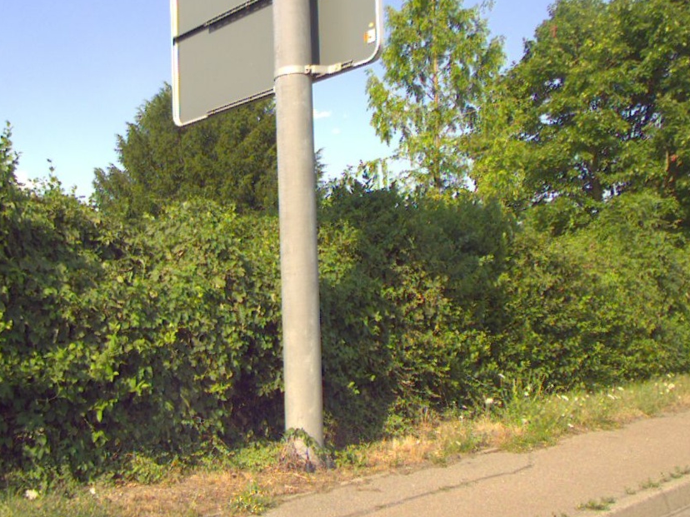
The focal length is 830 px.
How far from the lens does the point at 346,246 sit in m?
8.28

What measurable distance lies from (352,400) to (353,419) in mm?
173

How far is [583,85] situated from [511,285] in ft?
51.8

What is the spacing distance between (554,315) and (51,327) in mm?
6796

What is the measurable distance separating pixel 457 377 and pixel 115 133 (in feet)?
42.3

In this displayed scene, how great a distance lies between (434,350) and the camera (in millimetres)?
8575

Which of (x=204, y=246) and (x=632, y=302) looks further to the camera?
(x=632, y=302)

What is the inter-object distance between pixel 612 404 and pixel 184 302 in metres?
6.01

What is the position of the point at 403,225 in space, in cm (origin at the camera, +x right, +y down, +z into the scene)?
(56, -33, 883)

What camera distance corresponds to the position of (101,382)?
5.51 meters

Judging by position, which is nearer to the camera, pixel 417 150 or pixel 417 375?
pixel 417 375

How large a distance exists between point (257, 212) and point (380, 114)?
9.95 metres

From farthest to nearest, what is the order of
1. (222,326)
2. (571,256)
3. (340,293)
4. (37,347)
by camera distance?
(571,256) → (340,293) → (222,326) → (37,347)

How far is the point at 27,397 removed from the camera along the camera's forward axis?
16.8 ft

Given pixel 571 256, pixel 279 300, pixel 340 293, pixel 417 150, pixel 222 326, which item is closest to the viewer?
pixel 222 326

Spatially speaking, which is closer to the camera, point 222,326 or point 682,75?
point 222,326

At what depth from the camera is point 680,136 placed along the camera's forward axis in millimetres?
23132

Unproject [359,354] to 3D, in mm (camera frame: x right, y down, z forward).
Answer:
(109, 853, 7824)

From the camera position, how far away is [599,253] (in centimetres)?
1298

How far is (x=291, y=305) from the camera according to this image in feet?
21.6

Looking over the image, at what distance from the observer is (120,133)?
19378 mm

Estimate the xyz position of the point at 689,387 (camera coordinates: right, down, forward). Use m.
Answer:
(4.42, 1.67, 12.17)

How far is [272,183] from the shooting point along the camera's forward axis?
1791cm
